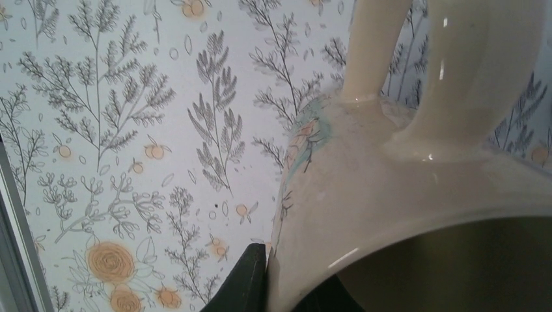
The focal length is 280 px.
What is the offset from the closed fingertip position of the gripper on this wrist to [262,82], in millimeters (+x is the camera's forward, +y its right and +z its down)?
(88, -12, -84)

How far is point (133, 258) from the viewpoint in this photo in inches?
8.86

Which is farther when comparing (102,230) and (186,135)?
(102,230)

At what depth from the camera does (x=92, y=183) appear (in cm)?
20.9

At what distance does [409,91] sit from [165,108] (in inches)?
6.42

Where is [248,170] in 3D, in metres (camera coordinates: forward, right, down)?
(0.200, -0.021, 0.009)

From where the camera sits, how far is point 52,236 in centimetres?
22.3

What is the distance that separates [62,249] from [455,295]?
275 millimetres

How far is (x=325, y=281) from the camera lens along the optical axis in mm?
63

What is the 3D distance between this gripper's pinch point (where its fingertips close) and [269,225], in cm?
11.8

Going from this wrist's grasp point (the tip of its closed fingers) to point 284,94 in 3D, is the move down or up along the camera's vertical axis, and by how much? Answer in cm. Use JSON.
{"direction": "up", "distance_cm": 7.6}

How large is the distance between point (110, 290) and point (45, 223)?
0.250 feet

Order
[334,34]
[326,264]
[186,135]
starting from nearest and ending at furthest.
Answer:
[326,264], [334,34], [186,135]

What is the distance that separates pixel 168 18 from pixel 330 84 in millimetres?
111

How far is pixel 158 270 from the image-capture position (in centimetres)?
22.7

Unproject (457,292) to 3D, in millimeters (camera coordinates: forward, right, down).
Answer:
(122, 79, 59)

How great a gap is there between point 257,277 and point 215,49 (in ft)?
0.50

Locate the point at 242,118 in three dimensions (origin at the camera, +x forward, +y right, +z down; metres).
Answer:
(0.190, -0.024, -0.027)

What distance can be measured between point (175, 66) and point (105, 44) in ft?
0.16

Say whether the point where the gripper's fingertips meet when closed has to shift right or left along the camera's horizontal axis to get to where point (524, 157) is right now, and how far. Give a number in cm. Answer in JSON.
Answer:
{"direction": "right", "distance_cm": 16.7}

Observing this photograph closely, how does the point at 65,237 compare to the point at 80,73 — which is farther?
the point at 65,237

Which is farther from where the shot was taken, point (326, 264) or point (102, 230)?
point (102, 230)

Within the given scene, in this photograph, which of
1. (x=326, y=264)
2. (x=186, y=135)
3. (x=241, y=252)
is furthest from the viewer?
(x=241, y=252)

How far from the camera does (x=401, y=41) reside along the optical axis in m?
0.17

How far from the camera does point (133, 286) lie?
233 mm

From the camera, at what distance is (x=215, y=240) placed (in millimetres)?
217

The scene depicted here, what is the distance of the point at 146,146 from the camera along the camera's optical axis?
0.653ft
